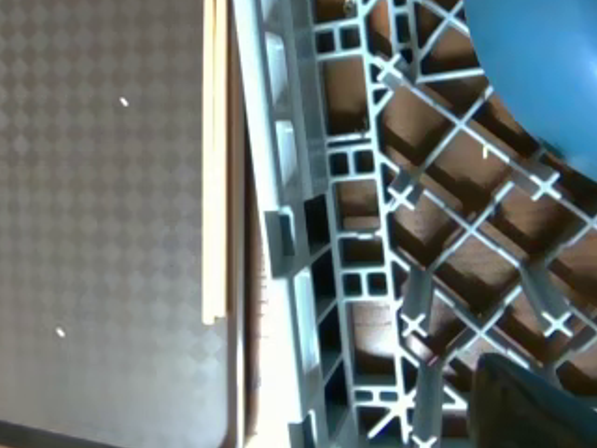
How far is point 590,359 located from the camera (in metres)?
0.333

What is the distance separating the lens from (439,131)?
0.333 m

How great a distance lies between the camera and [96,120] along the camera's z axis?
0.380 m

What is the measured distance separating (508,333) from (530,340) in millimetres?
11

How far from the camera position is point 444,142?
0.316 m

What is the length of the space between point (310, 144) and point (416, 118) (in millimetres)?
62

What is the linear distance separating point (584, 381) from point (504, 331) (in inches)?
1.74

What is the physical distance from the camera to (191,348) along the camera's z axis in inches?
15.32

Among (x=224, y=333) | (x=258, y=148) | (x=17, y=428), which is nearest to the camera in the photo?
(x=258, y=148)

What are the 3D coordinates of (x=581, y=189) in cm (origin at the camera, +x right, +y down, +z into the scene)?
(13.5, -1.8, 31.5)

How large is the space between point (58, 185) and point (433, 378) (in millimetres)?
262

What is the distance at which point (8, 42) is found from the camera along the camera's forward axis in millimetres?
387

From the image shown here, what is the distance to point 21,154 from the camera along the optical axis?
398mm

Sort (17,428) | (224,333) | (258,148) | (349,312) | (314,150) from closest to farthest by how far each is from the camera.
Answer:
(258,148)
(314,150)
(349,312)
(224,333)
(17,428)

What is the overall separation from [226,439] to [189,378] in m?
0.045

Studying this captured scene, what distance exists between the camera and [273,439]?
1.279 ft

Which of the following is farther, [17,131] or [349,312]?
[17,131]

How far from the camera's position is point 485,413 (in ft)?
0.322

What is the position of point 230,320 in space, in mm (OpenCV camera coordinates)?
(-43, 59, 379)

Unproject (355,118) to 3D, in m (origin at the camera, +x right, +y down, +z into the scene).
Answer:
(0.030, -0.059, 0.340)

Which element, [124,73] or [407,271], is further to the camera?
[124,73]

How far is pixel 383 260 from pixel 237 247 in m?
0.087
